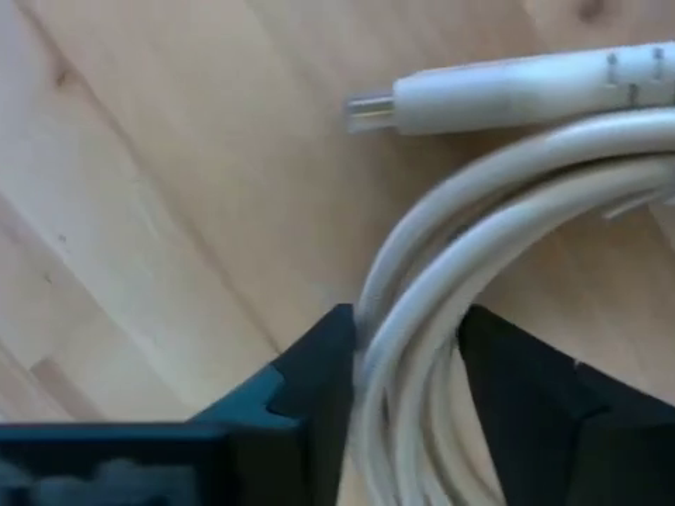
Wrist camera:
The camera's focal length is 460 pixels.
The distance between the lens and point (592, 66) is 68 mm.
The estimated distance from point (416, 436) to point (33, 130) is 109 mm.
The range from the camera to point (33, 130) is 107 mm.
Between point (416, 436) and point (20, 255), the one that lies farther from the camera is point (20, 255).
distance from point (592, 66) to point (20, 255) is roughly 134 mm
